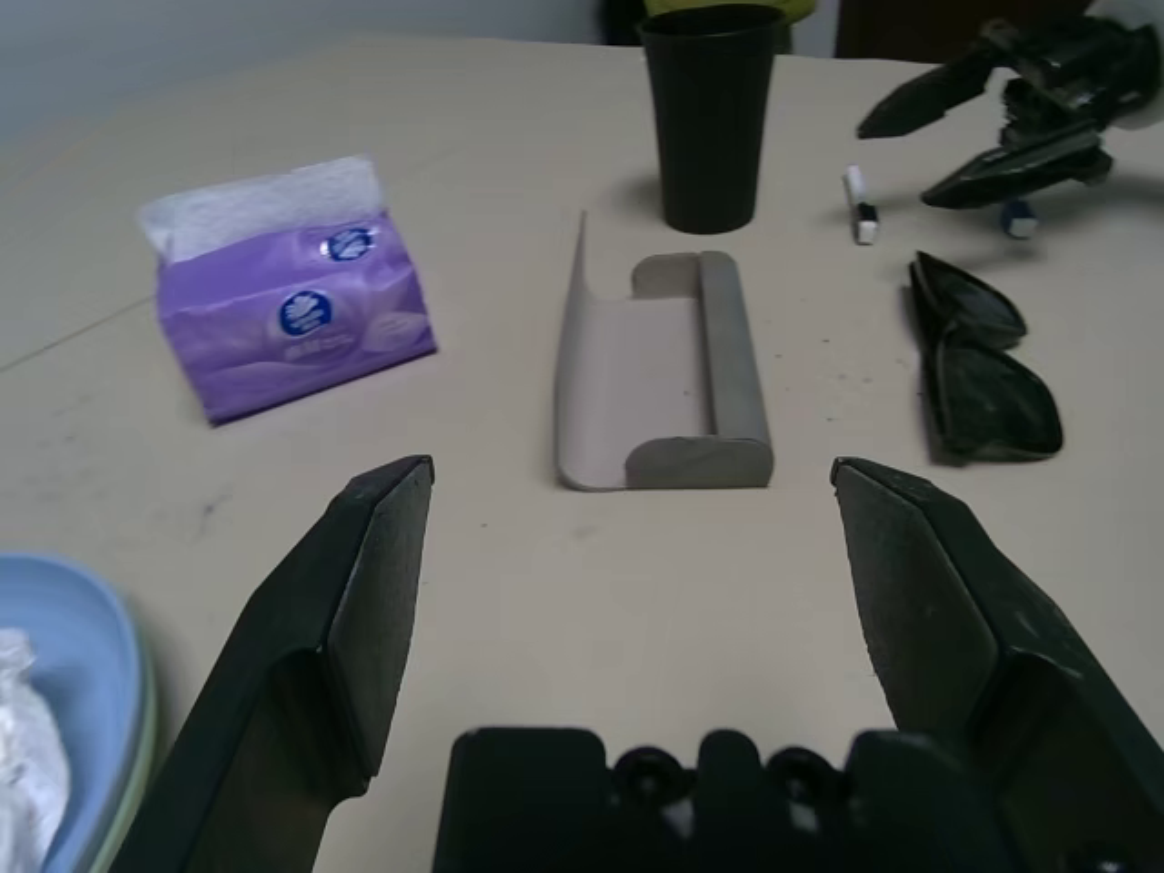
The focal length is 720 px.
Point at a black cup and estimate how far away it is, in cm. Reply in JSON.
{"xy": [710, 53], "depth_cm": 37.0}
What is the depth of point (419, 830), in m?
0.192
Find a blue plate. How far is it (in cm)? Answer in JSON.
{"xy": [86, 672], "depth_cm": 21.7}
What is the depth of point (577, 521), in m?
0.273
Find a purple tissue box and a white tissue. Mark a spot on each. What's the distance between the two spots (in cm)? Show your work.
Purple tissue box: at (280, 317), depth ≈ 32.4 cm
White tissue: at (188, 226), depth ≈ 33.3 cm
Offset in the image plane ≈ 6.5 cm
Depth offset = 33.3 - 32.4 = 0.9 cm
Straight-line distance = √(offset in the image plane² + depth offset²) = √(6.5² + 0.9²) = 6.6 cm
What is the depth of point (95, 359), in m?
0.406
